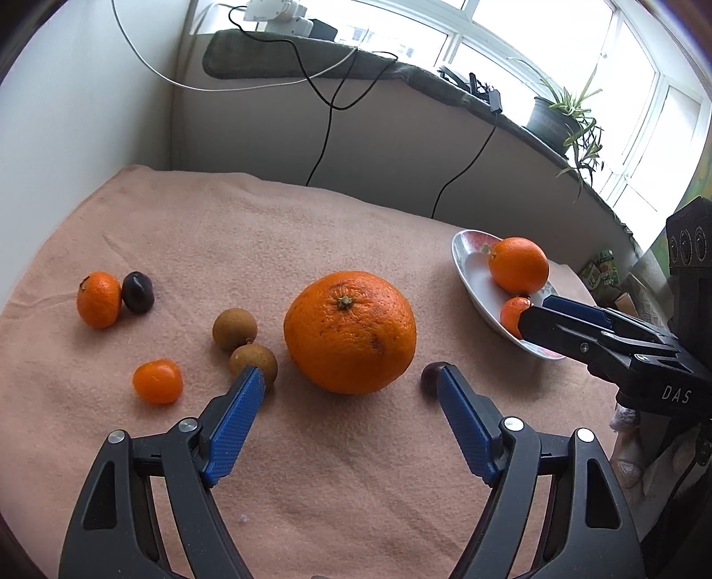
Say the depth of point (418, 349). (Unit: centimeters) 19.3
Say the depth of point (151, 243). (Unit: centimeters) 17.9
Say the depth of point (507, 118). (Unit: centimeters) 35.7
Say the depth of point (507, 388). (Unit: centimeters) 19.0
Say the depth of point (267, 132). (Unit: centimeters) 35.6
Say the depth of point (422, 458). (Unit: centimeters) 13.6
